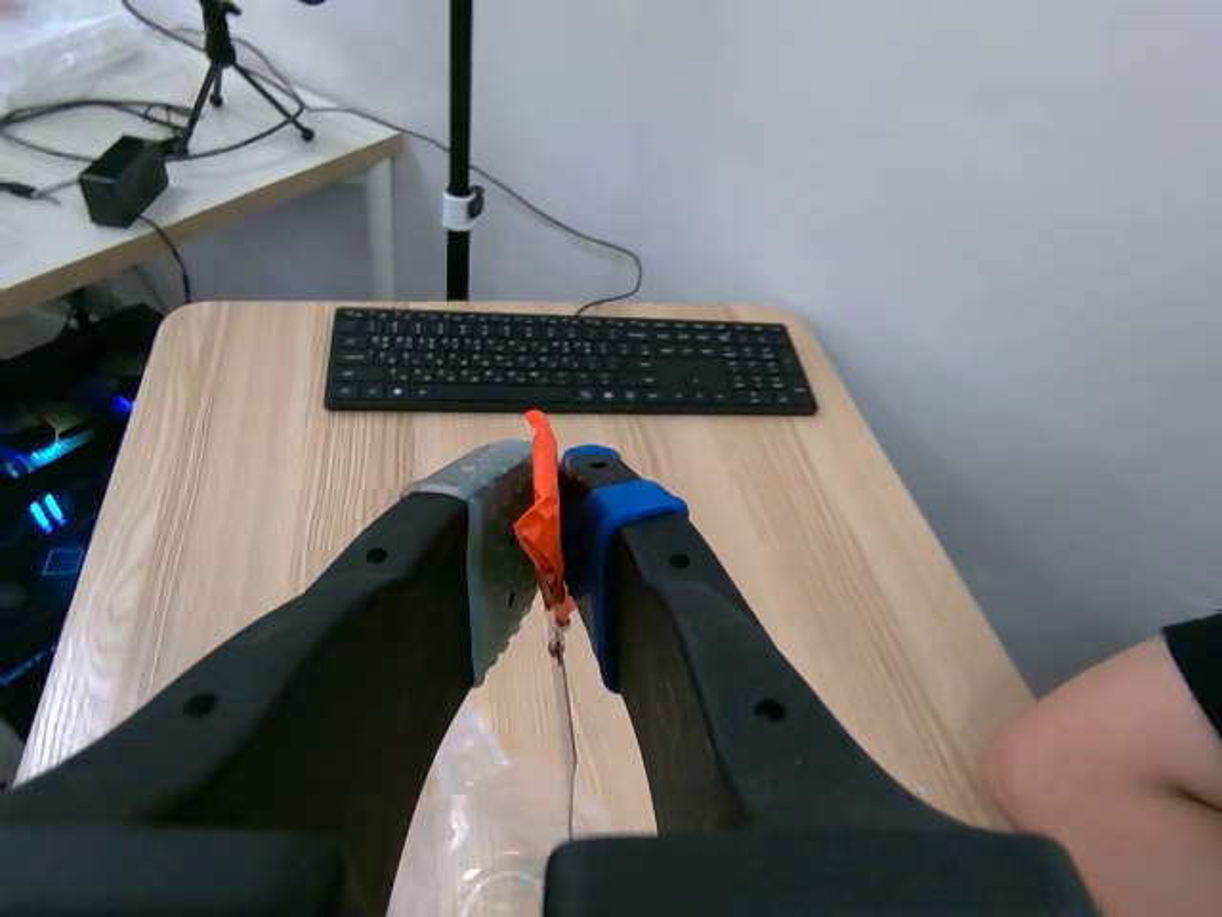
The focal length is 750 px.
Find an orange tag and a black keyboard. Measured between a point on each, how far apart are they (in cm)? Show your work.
Orange tag: at (537, 530), depth ≈ 11.1 cm
Black keyboard: at (396, 358), depth ≈ 61.3 cm
Offset in the image plane ≈ 19.6 cm
Depth offset = 61.3 − 11.1 = 50.2 cm
Straight-line distance = √(offset in the image plane² + depth offset²) = √(19.6² + 50.2²) = 53.9 cm
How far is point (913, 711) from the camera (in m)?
0.48
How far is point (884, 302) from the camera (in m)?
0.72
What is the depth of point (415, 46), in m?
0.83
